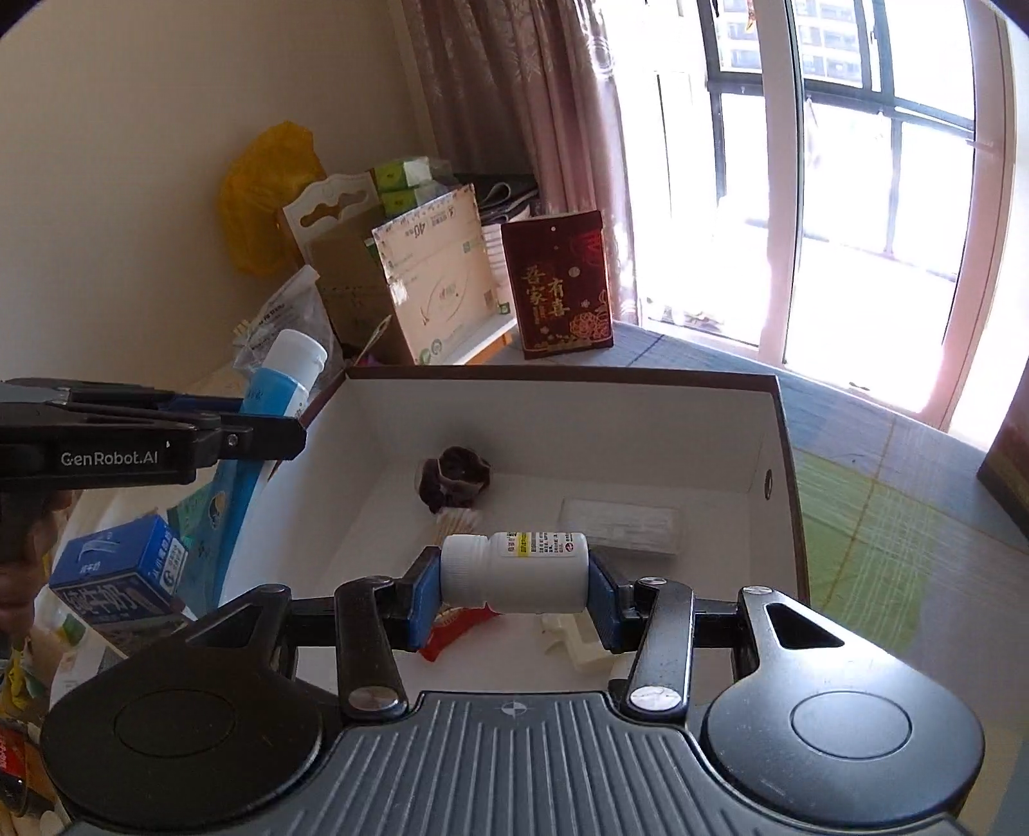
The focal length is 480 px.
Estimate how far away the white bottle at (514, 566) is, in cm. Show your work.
Actual span ~ 2.1 cm
Edge pixels: (514, 612), (515, 532)
Span in pixels = sqrt((515 - 514)**2 + (612 - 532)**2) = 80 px
Depth = focal length * actual span / span in pixels = 480 * 2.1 / 80 = 12.6 cm
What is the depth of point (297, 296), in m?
0.982
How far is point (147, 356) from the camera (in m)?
1.223
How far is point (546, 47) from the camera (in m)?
1.021
